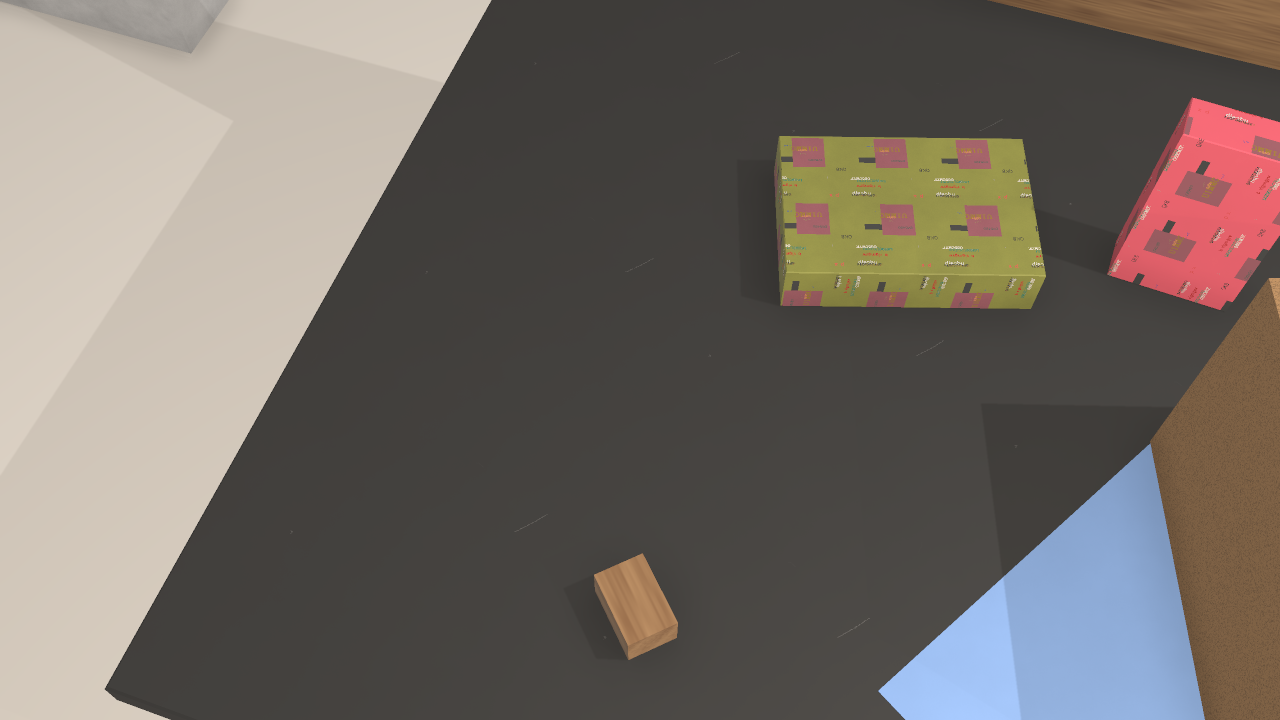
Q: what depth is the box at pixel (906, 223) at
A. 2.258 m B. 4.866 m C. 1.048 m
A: C. 1.048 m
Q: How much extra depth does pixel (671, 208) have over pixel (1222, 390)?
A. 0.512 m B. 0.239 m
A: B. 0.239 m
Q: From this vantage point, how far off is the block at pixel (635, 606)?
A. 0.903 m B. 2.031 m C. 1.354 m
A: A. 0.903 m
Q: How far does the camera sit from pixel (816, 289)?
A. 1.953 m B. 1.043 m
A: B. 1.043 m
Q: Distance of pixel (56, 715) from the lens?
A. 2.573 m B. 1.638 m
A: B. 1.638 m
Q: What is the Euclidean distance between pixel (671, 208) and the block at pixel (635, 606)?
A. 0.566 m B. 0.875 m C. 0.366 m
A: C. 0.366 m
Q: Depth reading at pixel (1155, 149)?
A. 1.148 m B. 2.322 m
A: A. 1.148 m
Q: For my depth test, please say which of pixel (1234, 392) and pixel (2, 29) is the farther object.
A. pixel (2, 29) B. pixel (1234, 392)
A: A. pixel (2, 29)
